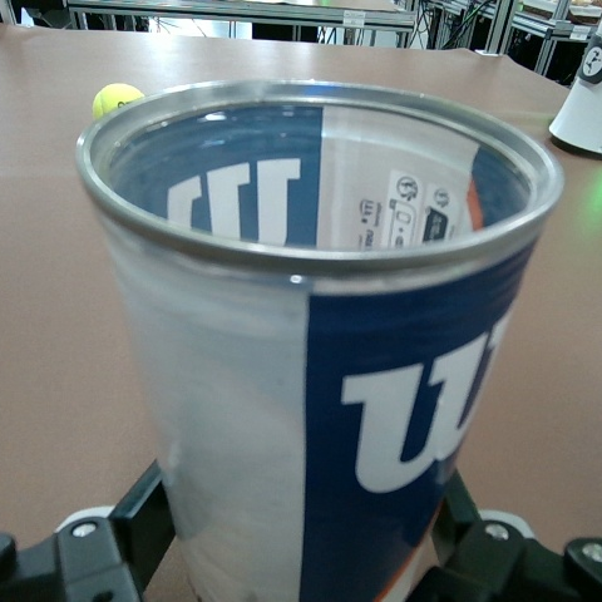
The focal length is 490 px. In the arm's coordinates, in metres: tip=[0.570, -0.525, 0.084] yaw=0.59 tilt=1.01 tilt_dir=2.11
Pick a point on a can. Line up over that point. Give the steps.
Can: pixel (405, 220)
Going straight down, the gripper lands at: (299, 596)
Gap right in the picture ≈ 0.024 m
Gap up in the picture ≈ 0.033 m
Picture right, in the arm's axes = (cos(yaw), sin(yaw)) = (cos(0.59), sin(0.59)) = (0.831, 0.556)
Picture up, in the arm's axes = (-sin(yaw), cos(yaw)) = (-0.556, 0.831)
Move = gap right × picture right + gap up × picture up = 0.024 × (0.831, 0.556) + 0.033 × (-0.556, 0.831) = (0.002, 0.041) m
Target = tip + move = (0.570, -0.525) + (0.002, 0.041) = (0.572, -0.484) m
Distance to move = √(0.002² + 0.041²) = 0.041 m
Lined up before moving (within 0.02 m)? 0.041 ≥ 0.02, so no
